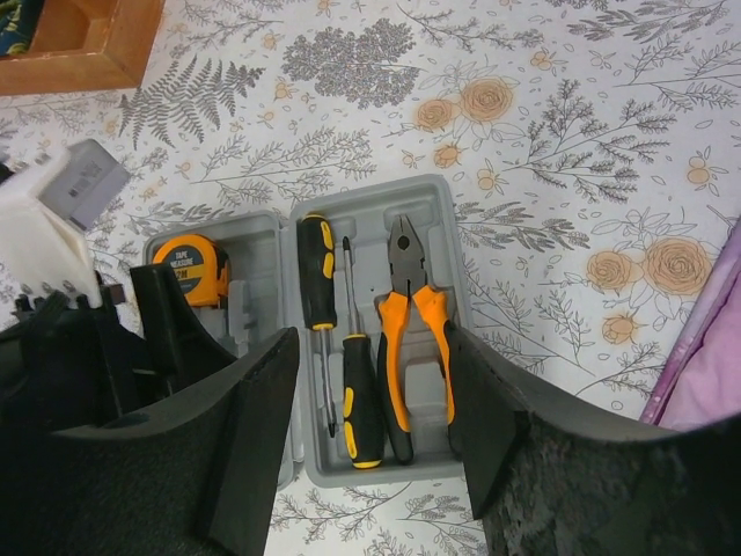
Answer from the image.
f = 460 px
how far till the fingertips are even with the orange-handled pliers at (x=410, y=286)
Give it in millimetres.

The orange-handled pliers at (x=410, y=286) is 115 mm ahead.

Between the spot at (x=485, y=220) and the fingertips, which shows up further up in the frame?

In the frame, the spot at (x=485, y=220) appears further up.

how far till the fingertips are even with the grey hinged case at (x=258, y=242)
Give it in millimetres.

The grey hinged case at (x=258, y=242) is 175 mm ahead.

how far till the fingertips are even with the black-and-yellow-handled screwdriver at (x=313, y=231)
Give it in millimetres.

The black-and-yellow-handled screwdriver at (x=313, y=231) is 156 mm ahead.

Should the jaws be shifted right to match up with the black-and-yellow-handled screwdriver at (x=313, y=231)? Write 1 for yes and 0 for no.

0

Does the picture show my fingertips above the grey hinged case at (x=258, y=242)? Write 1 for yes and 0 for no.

0.

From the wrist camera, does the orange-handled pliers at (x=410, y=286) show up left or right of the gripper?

From what I can see, right.

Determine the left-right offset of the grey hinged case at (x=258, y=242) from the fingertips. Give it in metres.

I'd say 0.092 m to the left.

